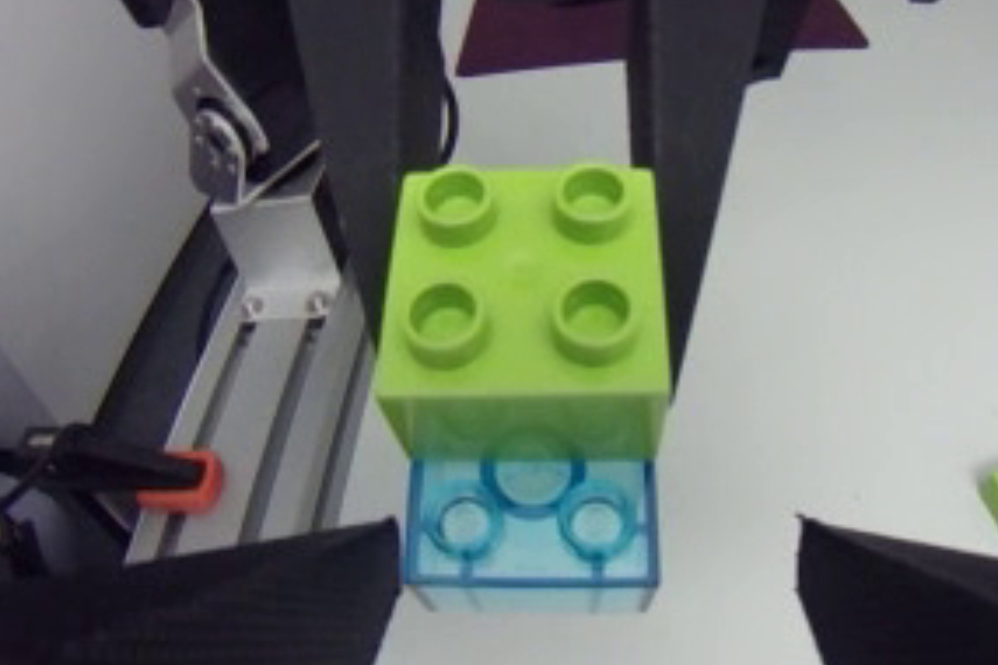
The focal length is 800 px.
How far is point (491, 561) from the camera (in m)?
0.095
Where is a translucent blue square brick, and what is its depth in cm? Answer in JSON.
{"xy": [527, 530], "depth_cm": 9.6}
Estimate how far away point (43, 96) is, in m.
1.121
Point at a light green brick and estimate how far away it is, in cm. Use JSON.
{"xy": [527, 337], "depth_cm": 8.7}
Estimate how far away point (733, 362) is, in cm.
38.9
